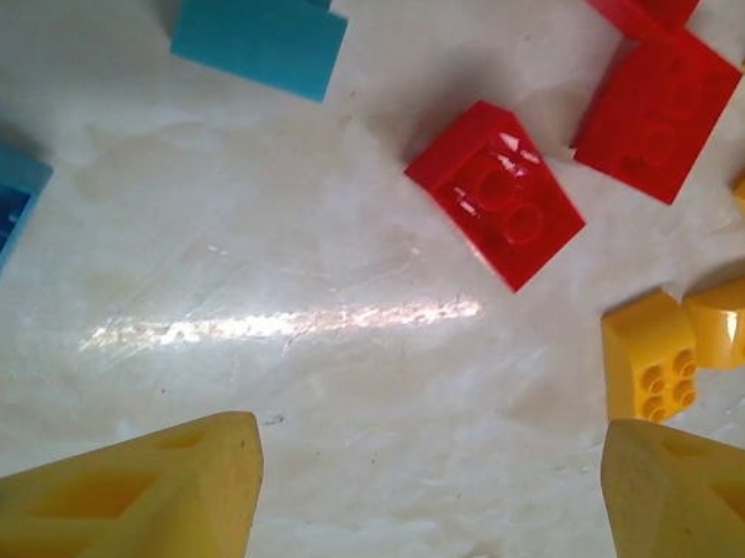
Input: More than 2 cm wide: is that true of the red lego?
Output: Yes
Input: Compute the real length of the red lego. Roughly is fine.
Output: 5 cm
